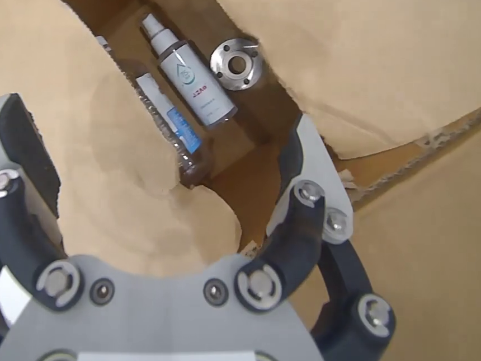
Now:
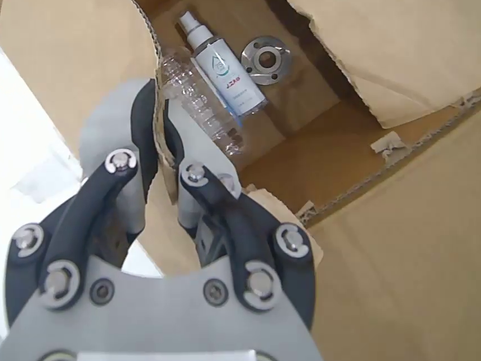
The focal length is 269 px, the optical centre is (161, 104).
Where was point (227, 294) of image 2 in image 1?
on the gripper
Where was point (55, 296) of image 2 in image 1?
on the gripper
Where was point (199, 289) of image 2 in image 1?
on the gripper
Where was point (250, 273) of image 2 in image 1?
on the gripper
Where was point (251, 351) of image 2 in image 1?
on the gripper
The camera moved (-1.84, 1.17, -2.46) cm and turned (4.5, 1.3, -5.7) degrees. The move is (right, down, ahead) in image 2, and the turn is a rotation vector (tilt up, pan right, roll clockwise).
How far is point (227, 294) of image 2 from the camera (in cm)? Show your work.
Same point in image 1: it moves with the camera, so can't triangulate
Depth by eye: about 5.8 cm
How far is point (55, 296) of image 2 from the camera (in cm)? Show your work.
Same point in image 1: it moves with the camera, so can't triangulate
Depth by eye: about 5.6 cm
